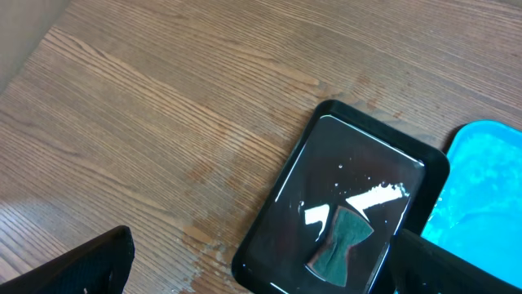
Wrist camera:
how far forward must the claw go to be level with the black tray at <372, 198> 0.230 m.
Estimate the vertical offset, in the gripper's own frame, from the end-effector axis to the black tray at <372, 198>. 0.155 m down.
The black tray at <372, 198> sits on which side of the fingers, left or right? Right.
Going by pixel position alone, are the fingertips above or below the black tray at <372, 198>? Below.
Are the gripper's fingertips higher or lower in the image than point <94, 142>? Lower.
